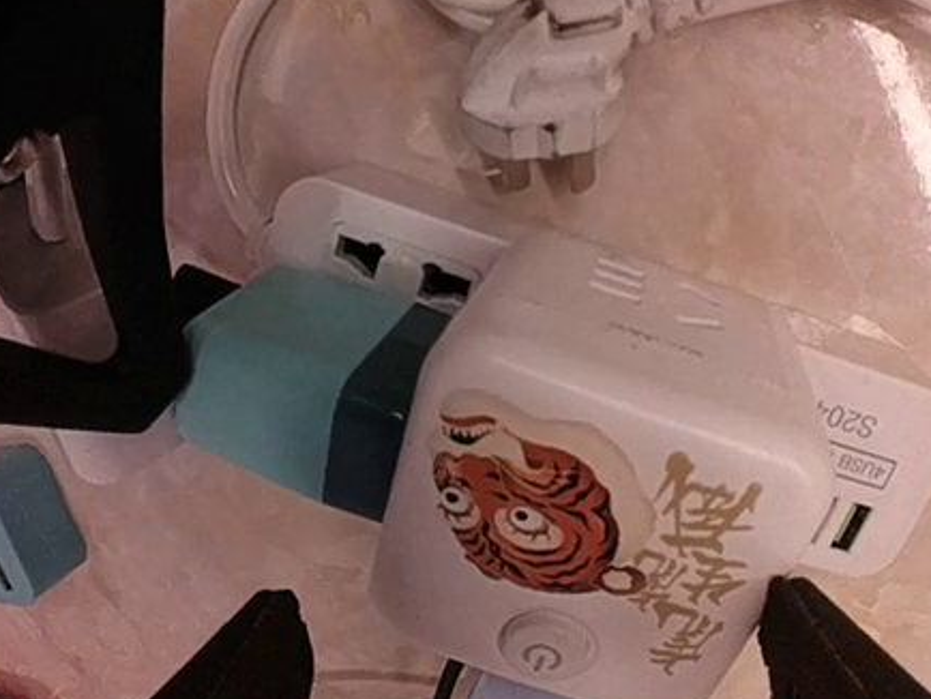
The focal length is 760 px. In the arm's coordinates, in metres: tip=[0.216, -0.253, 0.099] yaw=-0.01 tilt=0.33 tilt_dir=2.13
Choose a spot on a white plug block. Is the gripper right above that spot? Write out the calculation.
White plug block: at (612, 474)
Spot straight below the gripper: (540, 593)
Offset right in the image ≈ 0.010 m
Offset up in the image ≈ 0.020 m
Image right, in the arm's axes = (cos(yaw), sin(yaw)) = (cos(-0.01), sin(-0.01)) = (1.000, -0.010)
Image up, in the arm's axes = (-sin(yaw), cos(yaw)) = (0.010, 1.000)
Move = offset right * image right + offset up * image up = 0.010 * (1.000, -0.010) + 0.020 * (0.010, 1.000) = (0.010, 0.020) m
Goal = tip + move = (0.216, -0.253) + (0.010, 0.020) = (0.226, -0.233) m
Distance to move = sqrt(0.010^2 + 0.020^2) = 0.022 m
Lined up (within 0.02 m)? 0.022 >= 0.02, so no
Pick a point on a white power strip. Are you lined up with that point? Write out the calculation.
White power strip: at (397, 236)
Spot straight below the gripper: (540, 593)
Offset right in the image ≈ -0.038 m
Offset up in the image ≈ 0.042 m
Image right, in the arm's axes = (cos(yaw), sin(yaw)) = (cos(-0.01), sin(-0.01)) = (1.000, -0.010)
Image up, in the arm's axes = (-sin(yaw), cos(yaw)) = (0.010, 1.000)
Move = offset right * image right + offset up * image up = -0.038 * (1.000, -0.010) + 0.042 * (0.010, 1.000) = (-0.038, 0.042) m
Goal = tip + move = (0.216, -0.253) + (-0.038, 0.042) = (0.178, -0.211) m
Distance to move = sqrt((-0.038)^2 + 0.042^2) = 0.057 m
Lined up (within 0.02 m)? 0.057 >= 0.02, so no
